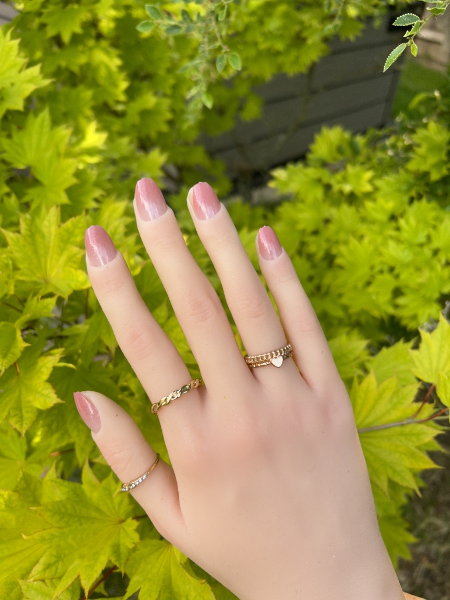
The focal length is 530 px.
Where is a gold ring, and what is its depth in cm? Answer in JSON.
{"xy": [176, 395], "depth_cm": 17.3}
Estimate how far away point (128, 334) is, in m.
0.177
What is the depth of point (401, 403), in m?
0.212
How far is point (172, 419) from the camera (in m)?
0.173
